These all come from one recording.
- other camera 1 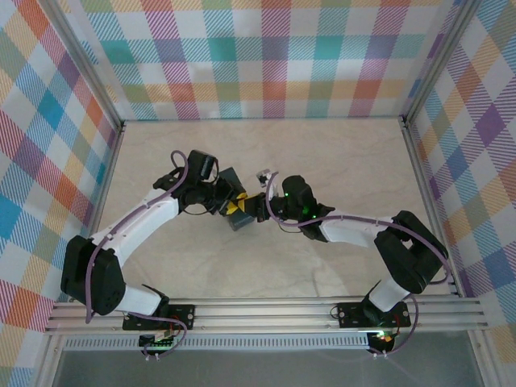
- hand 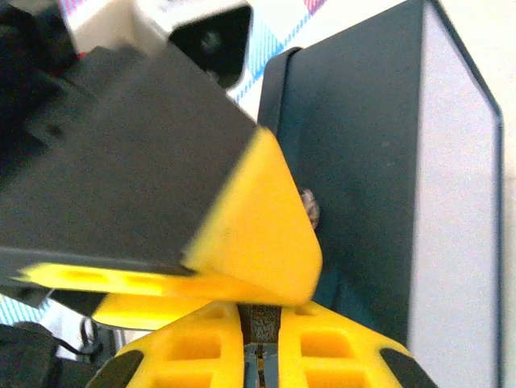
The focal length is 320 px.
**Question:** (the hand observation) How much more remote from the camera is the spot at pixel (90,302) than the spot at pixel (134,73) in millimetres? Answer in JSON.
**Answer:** {"result_mm": 37}

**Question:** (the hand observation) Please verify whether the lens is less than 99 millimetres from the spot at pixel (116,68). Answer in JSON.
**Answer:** {"result": true}

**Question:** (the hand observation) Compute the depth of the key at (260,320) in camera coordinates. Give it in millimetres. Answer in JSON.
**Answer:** {"result_mm": 80}

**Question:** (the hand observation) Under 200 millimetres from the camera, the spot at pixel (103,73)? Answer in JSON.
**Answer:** {"result": true}

